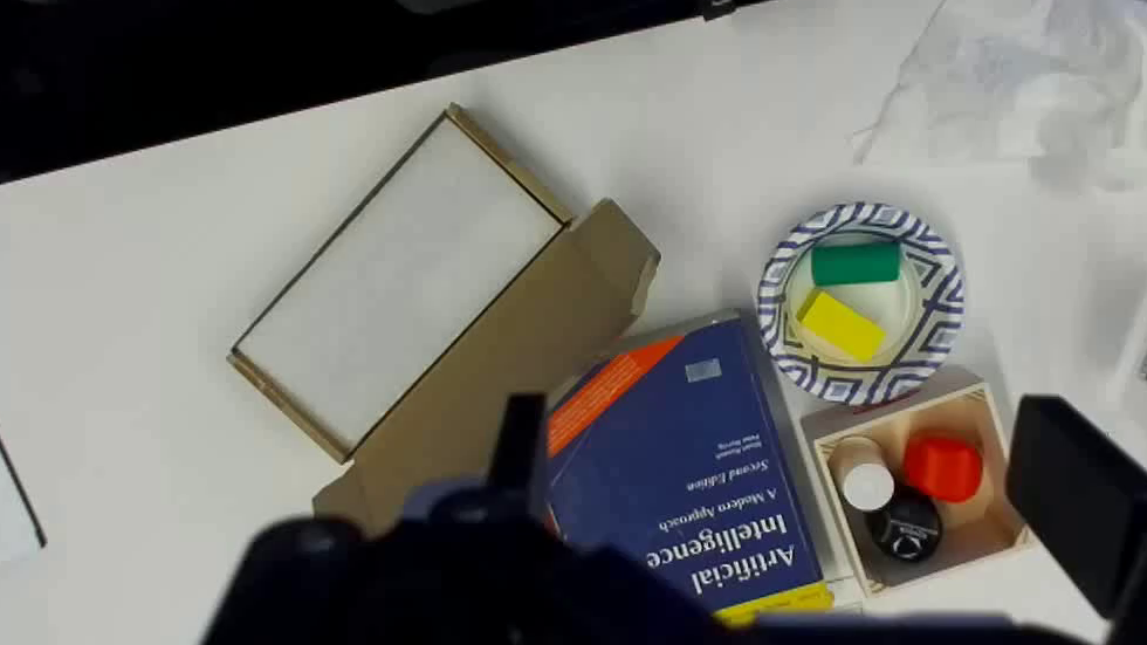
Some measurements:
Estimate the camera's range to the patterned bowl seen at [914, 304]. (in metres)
0.681 metres.

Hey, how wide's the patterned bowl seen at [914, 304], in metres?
0.155 metres.

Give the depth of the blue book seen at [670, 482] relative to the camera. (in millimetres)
669 millimetres.

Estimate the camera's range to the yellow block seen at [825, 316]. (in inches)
26.3 inches.

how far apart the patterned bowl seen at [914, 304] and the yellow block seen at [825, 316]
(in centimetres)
7.6 centimetres.

